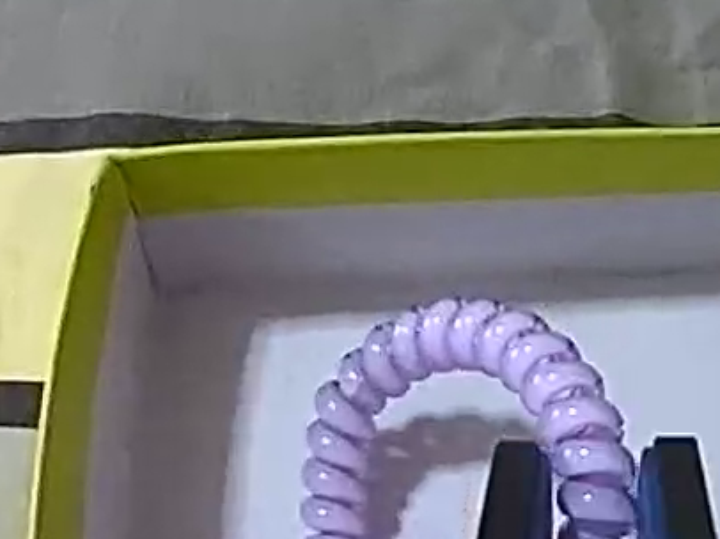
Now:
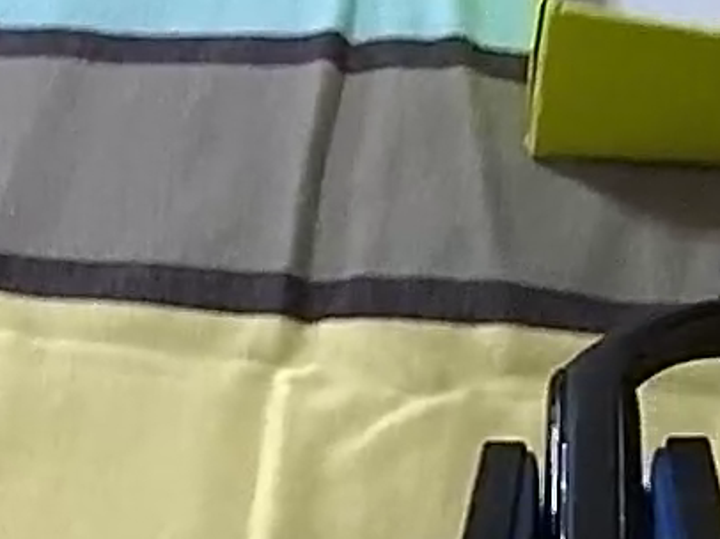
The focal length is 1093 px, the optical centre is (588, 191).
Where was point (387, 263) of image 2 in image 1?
out of view
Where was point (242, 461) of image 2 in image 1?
out of view
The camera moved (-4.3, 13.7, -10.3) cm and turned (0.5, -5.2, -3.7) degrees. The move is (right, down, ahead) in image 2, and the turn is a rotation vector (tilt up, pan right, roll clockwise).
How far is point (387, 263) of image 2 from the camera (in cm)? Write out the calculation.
Same point in image 1: out of view, so can't triangulate
Estimated depth ≈ 17.0 cm
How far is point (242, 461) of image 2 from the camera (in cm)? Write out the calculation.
Same point in image 1: out of view, so can't triangulate
Estimated depth ≈ 14.8 cm
